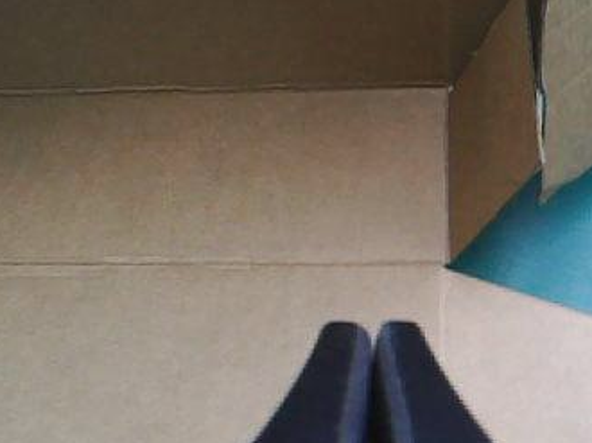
measured depth of the spot at column 56, row 135 - 45.6 centimeters
distance between the spot at column 223, row 296 and the spot at column 370, row 108 - 12.5 centimeters
distance from camera to the spot at column 496, row 415 - 35.5 centimeters
